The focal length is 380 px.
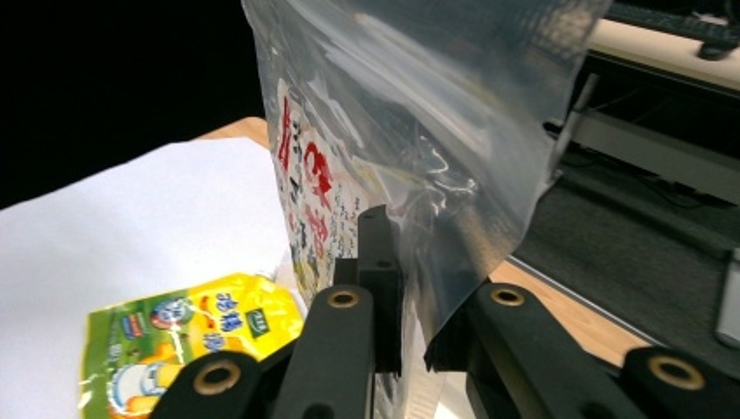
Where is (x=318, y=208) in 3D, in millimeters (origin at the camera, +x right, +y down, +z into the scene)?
(-21, -1, 162)

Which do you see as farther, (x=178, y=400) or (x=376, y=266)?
(x=376, y=266)

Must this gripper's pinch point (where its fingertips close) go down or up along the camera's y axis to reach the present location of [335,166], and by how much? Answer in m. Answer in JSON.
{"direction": "up", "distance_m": 0.023}

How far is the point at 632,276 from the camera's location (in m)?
1.380

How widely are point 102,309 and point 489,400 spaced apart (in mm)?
476

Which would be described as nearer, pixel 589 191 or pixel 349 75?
pixel 349 75

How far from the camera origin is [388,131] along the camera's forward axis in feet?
0.288

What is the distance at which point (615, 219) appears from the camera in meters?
1.604

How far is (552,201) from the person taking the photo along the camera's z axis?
1.662 metres

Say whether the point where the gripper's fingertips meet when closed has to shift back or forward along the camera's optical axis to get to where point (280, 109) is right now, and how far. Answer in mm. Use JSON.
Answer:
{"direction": "forward", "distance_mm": 58}

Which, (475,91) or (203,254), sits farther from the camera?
(203,254)

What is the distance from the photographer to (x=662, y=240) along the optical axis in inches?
60.24

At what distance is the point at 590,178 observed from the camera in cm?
180.9

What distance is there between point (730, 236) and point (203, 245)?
80.59 inches

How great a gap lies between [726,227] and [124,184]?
2.186 metres

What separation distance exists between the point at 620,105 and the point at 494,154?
1913 mm

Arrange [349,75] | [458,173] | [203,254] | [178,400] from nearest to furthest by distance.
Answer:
[178,400]
[458,173]
[349,75]
[203,254]

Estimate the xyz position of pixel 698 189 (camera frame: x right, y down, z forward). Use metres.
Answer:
(1.224, -0.080, 1.392)

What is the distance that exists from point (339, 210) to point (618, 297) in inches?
58.90

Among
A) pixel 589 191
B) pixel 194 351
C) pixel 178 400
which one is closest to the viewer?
pixel 178 400

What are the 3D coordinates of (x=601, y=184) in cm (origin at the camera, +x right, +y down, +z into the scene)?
(110.2, -12.7, 178.4)

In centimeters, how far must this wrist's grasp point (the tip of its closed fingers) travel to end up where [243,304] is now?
35.4

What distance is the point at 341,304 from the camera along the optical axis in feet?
0.230

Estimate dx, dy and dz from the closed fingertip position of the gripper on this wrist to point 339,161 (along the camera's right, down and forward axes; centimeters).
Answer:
(-1.8, -2.4, 0.7)

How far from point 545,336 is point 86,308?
499 mm

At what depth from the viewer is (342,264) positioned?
3.60 inches

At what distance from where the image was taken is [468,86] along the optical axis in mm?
65
